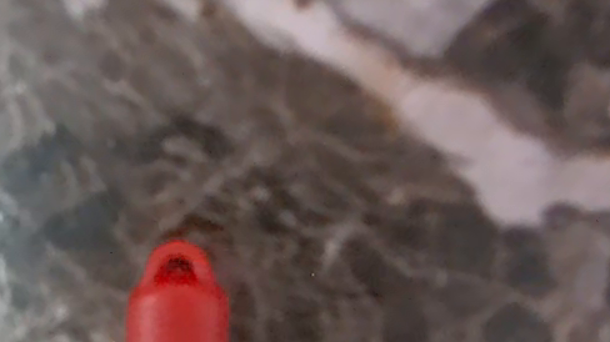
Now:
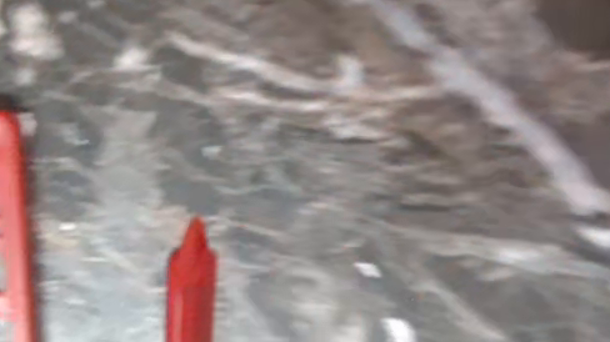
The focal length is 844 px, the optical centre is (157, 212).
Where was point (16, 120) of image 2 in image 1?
out of view
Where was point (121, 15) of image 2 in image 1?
out of view
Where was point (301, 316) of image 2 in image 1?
out of view
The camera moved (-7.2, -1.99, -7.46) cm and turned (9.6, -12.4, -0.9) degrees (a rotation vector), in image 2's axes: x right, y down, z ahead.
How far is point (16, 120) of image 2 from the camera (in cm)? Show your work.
Match in image 1: out of view, so can't triangulate
Depth ≈ 16.5 cm
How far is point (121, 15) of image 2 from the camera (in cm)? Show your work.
Match in image 1: out of view, so can't triangulate
Depth ≈ 15.7 cm
